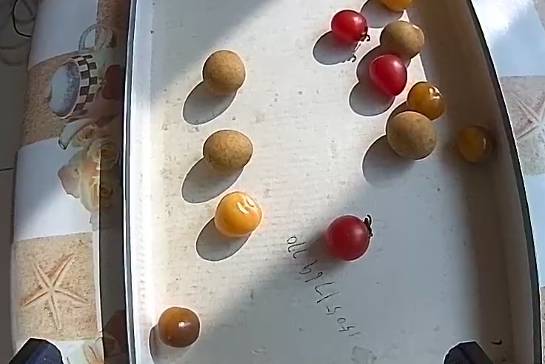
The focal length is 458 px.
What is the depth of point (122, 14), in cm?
30.4
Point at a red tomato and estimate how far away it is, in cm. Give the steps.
Position in the image: (348, 238)
Endpoints: (324, 238), (371, 238)
Span in pixels = 371 − 324 = 47 px
Physical span ≈ 2.4 cm
Depth = focal length × physical span ÷ span in pixels = 458 × 2.4 ÷ 47 = 23.4 cm
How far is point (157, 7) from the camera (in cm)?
30.2
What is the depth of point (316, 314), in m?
0.24
